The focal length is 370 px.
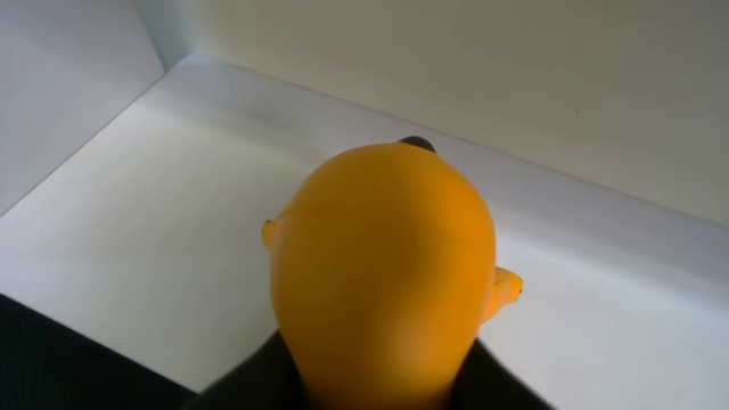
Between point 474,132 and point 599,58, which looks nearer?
point 599,58

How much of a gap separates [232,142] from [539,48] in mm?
179

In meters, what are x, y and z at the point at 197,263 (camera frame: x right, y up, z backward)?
(-0.080, -0.029, -0.186)

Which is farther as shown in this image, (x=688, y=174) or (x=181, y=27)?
(x=181, y=27)

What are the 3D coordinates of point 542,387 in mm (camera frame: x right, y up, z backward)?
(82, -80, -161)

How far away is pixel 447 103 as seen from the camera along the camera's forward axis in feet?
0.732

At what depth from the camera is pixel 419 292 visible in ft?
0.220

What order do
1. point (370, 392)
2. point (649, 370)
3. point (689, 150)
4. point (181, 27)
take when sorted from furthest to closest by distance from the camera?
1. point (181, 27)
2. point (689, 150)
3. point (649, 370)
4. point (370, 392)

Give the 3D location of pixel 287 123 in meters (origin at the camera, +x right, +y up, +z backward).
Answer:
(-0.045, 0.054, -0.244)

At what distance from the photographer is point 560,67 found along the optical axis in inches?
7.11

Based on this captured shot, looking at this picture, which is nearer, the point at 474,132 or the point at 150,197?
the point at 150,197

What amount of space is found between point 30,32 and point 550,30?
259mm

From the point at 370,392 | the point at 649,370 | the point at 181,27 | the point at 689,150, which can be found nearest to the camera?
the point at 370,392

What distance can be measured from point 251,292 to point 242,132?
0.109 m

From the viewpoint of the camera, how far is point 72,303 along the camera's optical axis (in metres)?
0.173

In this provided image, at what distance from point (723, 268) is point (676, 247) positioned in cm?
2.4

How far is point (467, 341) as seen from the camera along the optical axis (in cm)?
7.2

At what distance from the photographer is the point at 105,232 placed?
195mm

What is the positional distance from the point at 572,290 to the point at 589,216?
51 mm

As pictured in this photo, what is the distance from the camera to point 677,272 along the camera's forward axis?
19.5 centimetres

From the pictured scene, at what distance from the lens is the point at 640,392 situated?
0.161 metres

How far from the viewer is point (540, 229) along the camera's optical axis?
0.207 meters

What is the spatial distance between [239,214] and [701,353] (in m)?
0.237
